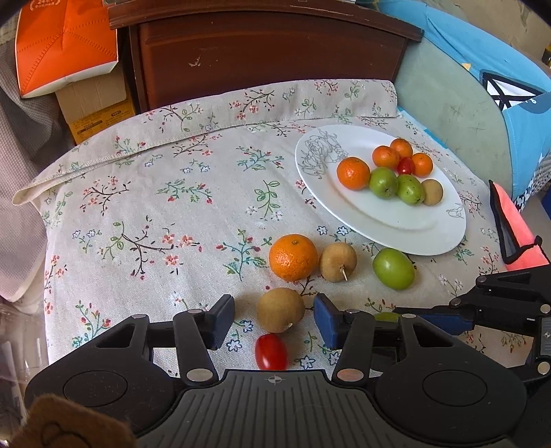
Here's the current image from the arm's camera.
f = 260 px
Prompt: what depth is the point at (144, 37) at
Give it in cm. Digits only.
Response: 19.2

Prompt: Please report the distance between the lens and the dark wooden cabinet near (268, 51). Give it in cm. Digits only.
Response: 27.1

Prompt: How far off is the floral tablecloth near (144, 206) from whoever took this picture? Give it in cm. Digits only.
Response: 20.6

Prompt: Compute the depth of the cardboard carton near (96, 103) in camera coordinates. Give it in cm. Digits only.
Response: 30.1

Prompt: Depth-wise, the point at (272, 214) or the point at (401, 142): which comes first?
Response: point at (272, 214)

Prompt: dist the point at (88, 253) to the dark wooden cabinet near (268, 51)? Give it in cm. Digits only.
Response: 31.0

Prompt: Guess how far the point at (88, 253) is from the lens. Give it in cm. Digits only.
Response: 17.3

